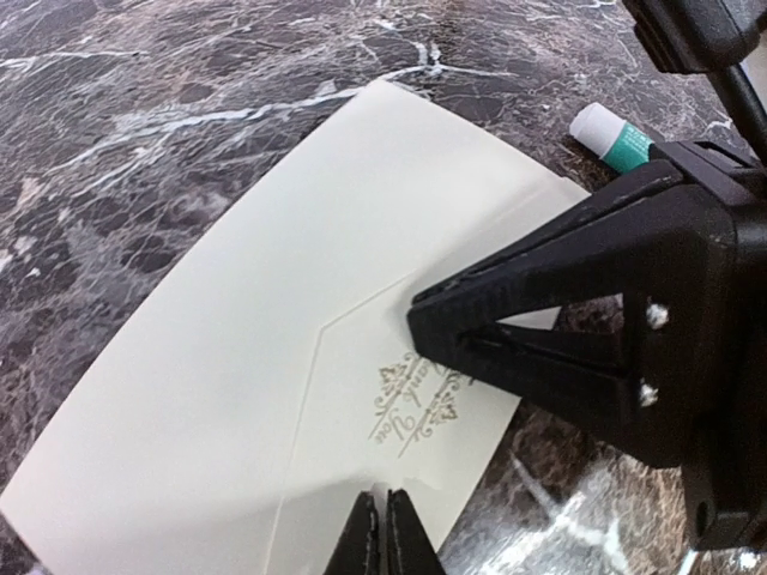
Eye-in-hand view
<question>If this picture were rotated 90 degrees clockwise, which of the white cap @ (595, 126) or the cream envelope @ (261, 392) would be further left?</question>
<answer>The cream envelope.</answer>
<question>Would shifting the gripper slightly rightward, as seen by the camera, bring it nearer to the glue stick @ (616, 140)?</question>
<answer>Yes.</answer>
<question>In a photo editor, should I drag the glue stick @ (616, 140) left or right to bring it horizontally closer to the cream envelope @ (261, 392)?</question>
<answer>Left.</answer>
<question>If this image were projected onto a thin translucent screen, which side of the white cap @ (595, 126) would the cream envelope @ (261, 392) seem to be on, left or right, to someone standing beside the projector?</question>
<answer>Left.</answer>
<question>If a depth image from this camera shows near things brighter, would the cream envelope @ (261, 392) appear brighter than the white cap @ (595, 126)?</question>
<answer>Yes.</answer>
